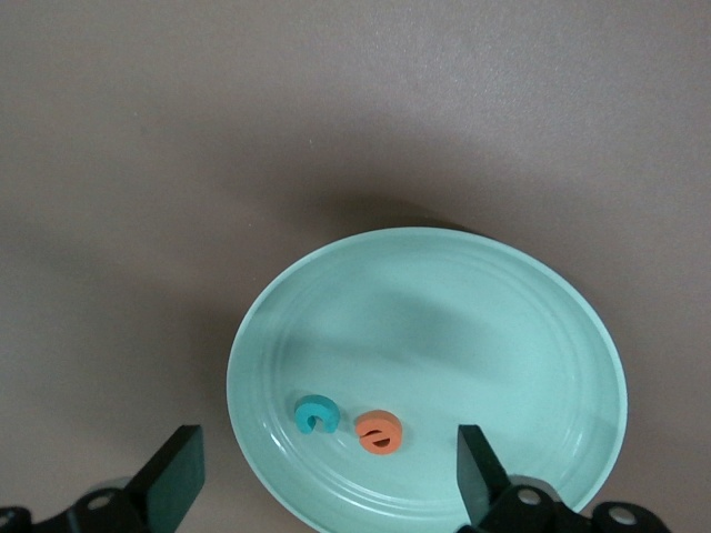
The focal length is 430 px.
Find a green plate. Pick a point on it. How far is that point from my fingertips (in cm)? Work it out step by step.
Where the fingertips would meet: at (331, 434), depth ≈ 16.4 cm
Green plate: at (442, 328), depth ≈ 22.3 cm
Ahead = object depth - fingertip depth = 22.3 - 16.4 = 5.9 cm
Right of the fingertips ≈ 5.4 cm
Down from the fingertips ≈ -3.3 cm
Straight-line distance = sqrt(ahead^2 + right^2 + down^2) = sqrt(5.9^2 + 5.4^2 + (-3.3)^2) = 8.7 cm
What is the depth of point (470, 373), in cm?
23.0
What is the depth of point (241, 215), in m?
0.223
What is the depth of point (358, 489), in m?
0.259
